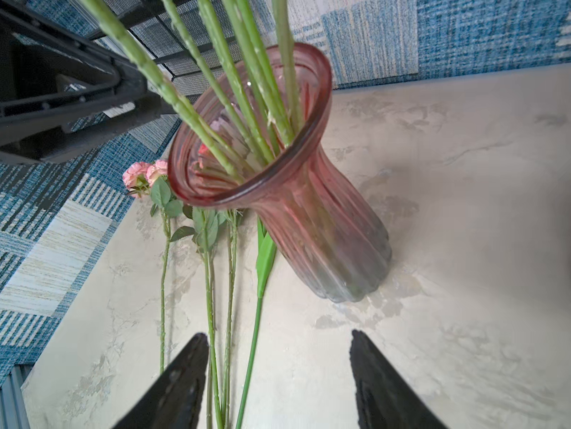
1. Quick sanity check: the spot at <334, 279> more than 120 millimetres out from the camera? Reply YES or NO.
YES
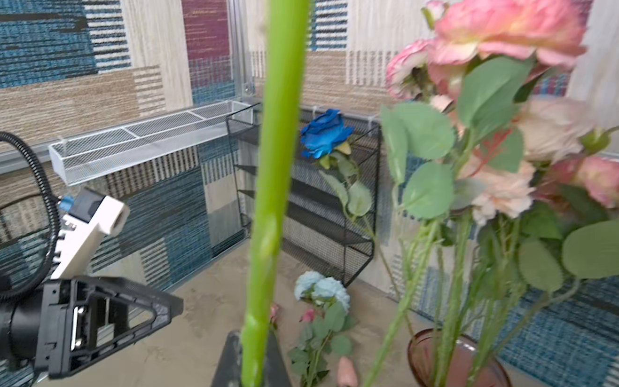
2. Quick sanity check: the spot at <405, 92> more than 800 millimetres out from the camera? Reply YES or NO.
NO
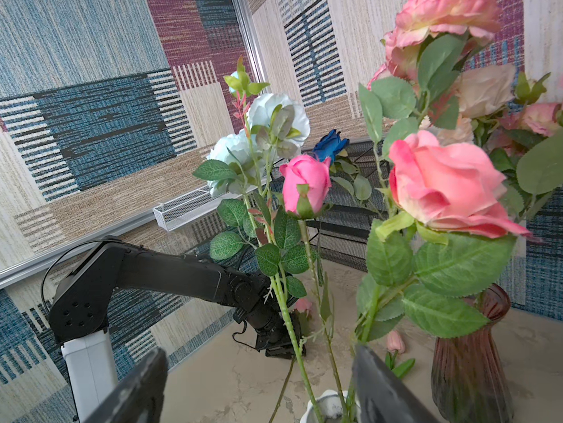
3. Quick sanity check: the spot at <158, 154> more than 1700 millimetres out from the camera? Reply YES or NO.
NO
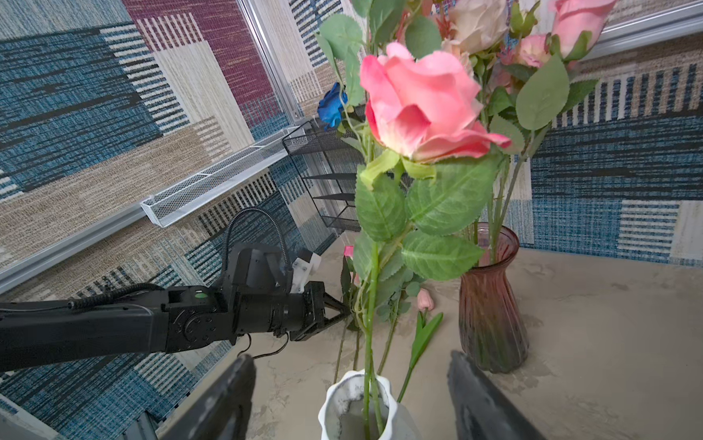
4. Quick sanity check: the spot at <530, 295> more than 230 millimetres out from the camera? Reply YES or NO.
YES
